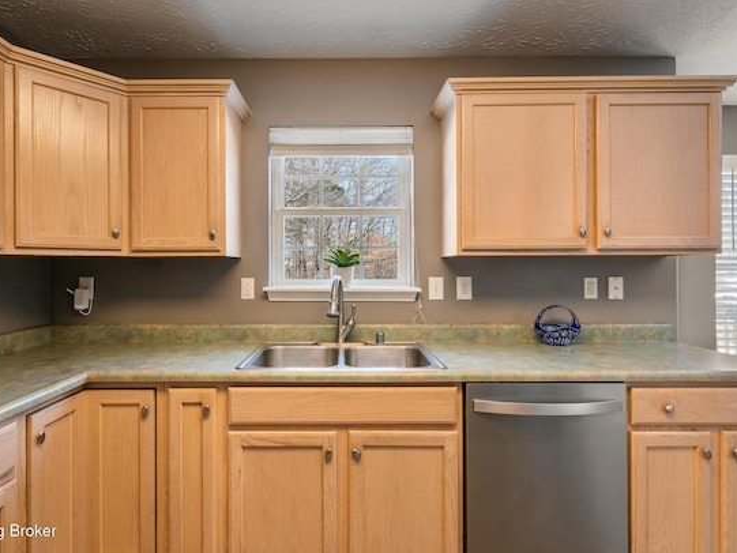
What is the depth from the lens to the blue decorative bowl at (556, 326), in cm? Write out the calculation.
Edge pixels: (533, 326), (581, 326)
Real size across the view ≈ 23.4 cm
Size in the image = 581 − 533 = 48 px
Focal length ≈ 420 px
Depth = focal length × real size ÷ size in the image = 420 × 23.4 ÷ 48 = 204.8 cm
